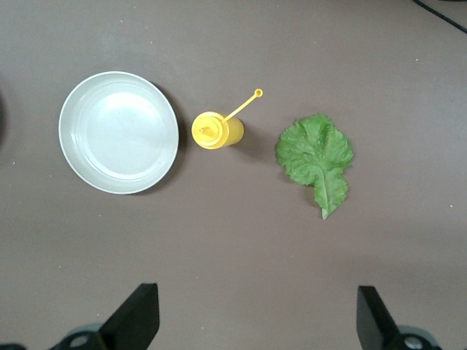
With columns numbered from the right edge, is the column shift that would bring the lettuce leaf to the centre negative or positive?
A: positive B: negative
A
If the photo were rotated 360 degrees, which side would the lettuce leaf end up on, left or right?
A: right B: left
A
